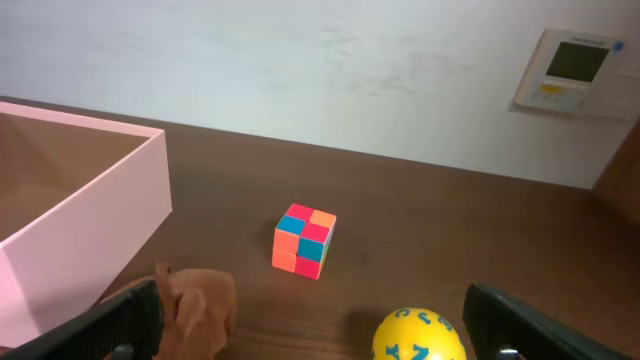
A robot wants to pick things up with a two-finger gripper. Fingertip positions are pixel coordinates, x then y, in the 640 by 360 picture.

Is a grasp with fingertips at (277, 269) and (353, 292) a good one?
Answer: No

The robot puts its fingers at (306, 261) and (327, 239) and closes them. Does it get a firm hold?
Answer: No

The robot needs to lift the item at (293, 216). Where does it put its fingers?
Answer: [[271, 234], [337, 255]]

